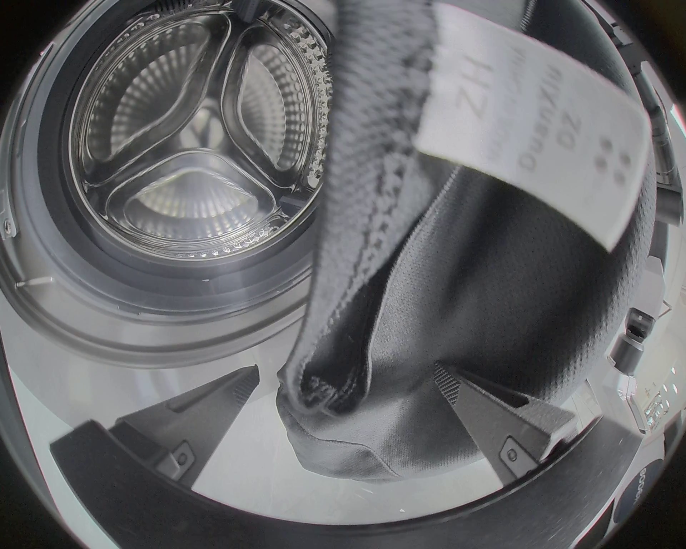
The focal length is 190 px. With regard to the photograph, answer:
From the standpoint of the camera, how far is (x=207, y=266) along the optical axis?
195 mm

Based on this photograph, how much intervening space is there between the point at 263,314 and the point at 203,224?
1.009 ft

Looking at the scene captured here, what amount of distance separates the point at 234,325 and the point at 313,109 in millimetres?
474

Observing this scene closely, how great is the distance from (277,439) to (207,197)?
1.759ft

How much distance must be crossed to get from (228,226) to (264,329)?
0.310m

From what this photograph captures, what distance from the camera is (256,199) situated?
1.368 ft

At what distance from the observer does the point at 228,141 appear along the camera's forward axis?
0.281m

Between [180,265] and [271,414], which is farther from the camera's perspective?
[271,414]

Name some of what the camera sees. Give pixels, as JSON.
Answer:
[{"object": "garment", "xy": [485, 287]}, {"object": "drum", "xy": [186, 142]}, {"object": "white label", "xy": [529, 129]}]

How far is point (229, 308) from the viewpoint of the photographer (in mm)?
172

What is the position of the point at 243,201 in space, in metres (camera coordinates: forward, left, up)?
(0.396, 0.238, 0.176)

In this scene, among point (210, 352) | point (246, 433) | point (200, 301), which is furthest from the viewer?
point (246, 433)

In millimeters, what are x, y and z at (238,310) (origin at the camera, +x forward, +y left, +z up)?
(181, 110, -38)

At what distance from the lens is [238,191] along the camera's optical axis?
14.66 inches

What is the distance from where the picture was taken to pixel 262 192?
414mm

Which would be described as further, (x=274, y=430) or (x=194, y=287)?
(x=274, y=430)

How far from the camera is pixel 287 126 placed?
351 millimetres

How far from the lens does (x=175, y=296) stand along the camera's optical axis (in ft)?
0.428
